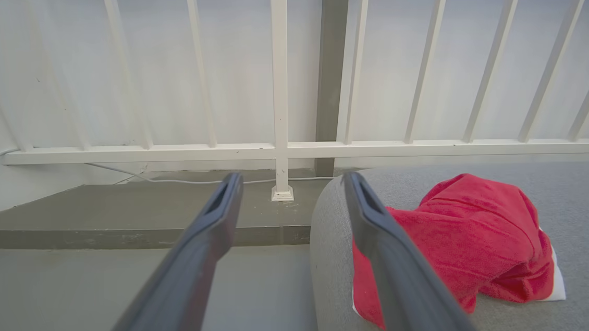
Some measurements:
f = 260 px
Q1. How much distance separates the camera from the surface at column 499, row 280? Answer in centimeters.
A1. 23.7

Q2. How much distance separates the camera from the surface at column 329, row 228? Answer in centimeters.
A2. 41.2

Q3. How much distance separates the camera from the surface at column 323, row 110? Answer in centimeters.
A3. 90.5

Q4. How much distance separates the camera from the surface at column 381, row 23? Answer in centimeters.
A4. 82.8

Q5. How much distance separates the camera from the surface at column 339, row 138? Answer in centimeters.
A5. 96.7

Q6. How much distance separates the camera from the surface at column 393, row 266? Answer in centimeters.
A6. 7.0

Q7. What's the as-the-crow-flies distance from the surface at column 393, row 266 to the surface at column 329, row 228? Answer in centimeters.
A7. 35.0

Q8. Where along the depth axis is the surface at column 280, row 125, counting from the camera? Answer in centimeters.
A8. 71.9

